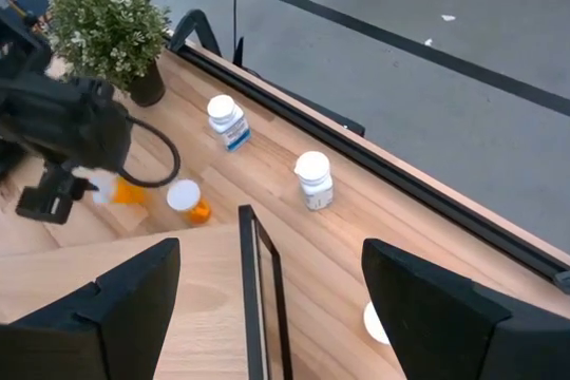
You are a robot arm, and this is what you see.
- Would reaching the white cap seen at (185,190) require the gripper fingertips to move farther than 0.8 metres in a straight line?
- No
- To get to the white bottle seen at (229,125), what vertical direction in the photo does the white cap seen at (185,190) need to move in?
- Up
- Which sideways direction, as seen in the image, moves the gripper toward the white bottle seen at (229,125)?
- Left
